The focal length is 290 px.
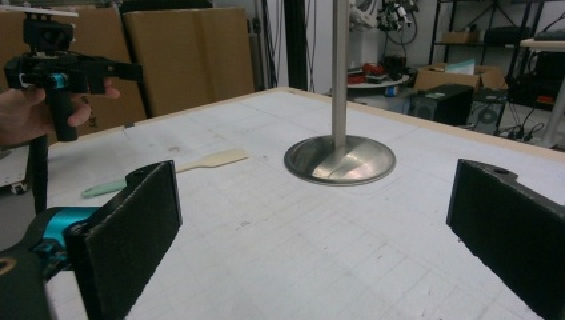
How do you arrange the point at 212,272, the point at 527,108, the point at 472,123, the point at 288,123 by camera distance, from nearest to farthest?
the point at 212,272, the point at 288,123, the point at 472,123, the point at 527,108

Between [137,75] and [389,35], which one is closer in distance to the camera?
[137,75]

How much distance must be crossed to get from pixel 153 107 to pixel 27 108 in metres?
1.370

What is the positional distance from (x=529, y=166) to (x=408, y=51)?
324.5 cm

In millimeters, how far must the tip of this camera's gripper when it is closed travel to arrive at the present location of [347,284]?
134

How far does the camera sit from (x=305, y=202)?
0.307 metres

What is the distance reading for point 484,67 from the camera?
2.488 metres

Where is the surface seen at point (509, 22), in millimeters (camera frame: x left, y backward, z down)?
(-2080, -2628, -1258)

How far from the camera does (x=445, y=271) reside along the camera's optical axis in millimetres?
213

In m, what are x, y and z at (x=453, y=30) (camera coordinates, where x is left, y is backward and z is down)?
(-1.749, -2.929, -1.322)

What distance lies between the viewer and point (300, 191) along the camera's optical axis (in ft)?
1.069

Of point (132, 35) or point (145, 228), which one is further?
point (132, 35)

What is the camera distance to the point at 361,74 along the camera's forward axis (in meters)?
2.904

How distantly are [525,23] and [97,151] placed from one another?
331.0 centimetres

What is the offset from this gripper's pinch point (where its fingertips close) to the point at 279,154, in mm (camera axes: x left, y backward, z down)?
(13, -307, -15)

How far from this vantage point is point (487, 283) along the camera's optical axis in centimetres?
20.0

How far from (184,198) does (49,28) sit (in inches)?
10.06

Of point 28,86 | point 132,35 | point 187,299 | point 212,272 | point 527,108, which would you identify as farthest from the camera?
point 527,108

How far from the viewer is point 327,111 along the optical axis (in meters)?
0.580

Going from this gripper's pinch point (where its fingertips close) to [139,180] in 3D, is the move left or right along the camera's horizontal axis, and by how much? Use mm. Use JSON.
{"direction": "left", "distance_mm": 46}

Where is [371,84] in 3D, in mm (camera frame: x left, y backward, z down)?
(-858, -2788, -723)

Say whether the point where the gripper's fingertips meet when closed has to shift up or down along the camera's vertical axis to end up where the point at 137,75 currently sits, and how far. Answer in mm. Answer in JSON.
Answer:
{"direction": "up", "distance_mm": 122}

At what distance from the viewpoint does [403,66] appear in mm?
2865

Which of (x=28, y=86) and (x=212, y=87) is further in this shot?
(x=212, y=87)

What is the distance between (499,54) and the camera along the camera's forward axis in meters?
2.698

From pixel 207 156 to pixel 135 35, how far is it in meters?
1.410

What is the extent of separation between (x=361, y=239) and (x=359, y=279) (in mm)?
44
